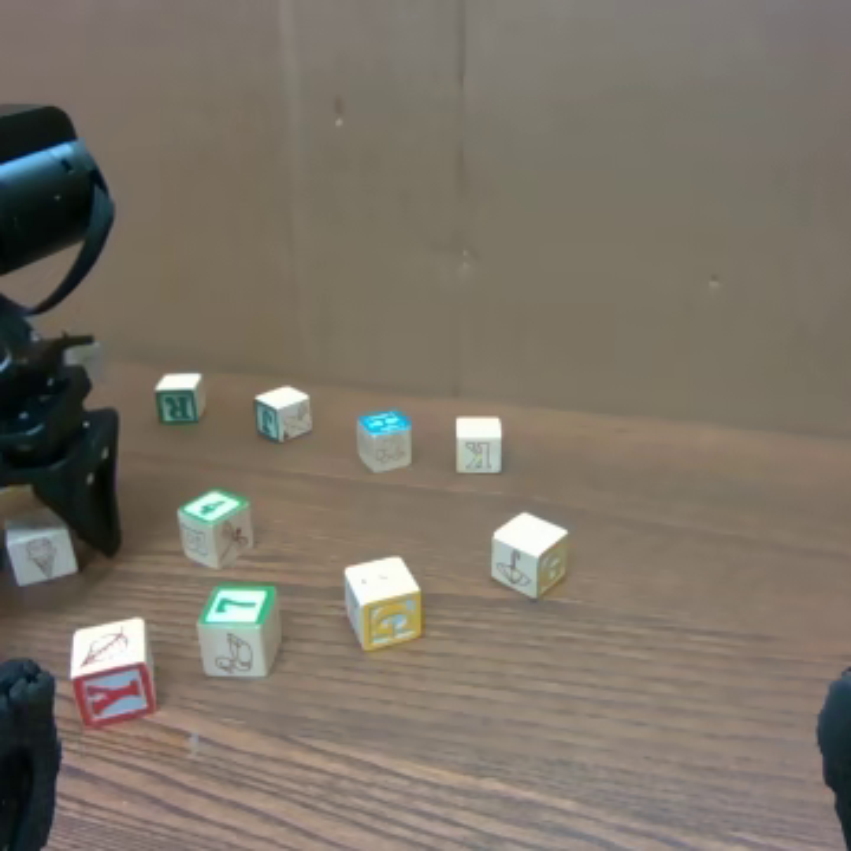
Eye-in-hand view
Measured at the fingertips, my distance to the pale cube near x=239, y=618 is 27 cm.
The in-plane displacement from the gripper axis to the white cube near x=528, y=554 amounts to 4 cm to the right and 15 cm down.
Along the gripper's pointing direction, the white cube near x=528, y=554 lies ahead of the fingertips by 26 cm.
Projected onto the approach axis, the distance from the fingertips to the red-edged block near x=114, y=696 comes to 17 cm.
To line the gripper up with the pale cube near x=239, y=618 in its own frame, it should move 10 cm to the left and 15 cm down.
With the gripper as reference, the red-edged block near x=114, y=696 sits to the left.
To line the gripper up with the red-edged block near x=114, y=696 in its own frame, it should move 15 cm to the left and 17 cm down.
